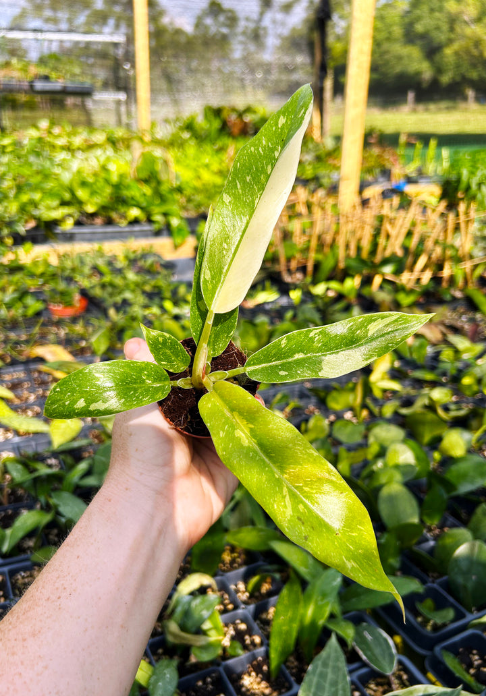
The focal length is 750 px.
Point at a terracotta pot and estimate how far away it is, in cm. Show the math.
Position in the image: (192, 434)
Edges: (172, 426), (264, 405)
Span in the image = √((264 - 172)² + (426 - 405)²) = 94 px
Actual span ≈ 7.1 cm
Distance = focal length × actual span / span in the image = 750 × 7.1 / 94 = 56.6 cm
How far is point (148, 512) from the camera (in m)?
0.556
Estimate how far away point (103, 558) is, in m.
0.514
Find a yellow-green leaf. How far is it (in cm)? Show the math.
Position in the image: (293, 485)
Edges: (210, 393), (399, 602)
Span in the image = √((399 - 210)² + (602 - 393)²) = 282 px
Actual span ≈ 16.1 cm
Distance = focal length × actual span / span in the image = 750 × 16.1 / 282 = 42.8 cm
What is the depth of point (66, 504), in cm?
75.1
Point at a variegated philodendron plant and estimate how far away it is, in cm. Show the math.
Position in the image: (282, 360)
Edges: (240, 151), (324, 562)
Span in the image = √((324 - 240)² + (562 - 151)²) = 419 px
Actual span ≈ 26.6 cm
Distance = focal length × actual span / span in the image = 750 × 26.6 / 419 = 47.6 cm
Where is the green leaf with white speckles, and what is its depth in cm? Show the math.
Position in the image: (252, 204)
Edges: (208, 308), (305, 85)
Span in the image = √((305 - 208)² + (308 - 85)²) = 243 px
Actual span ≈ 15.9 cm
Distance = focal length × actual span / span in the image = 750 × 15.9 / 243 = 49.1 cm
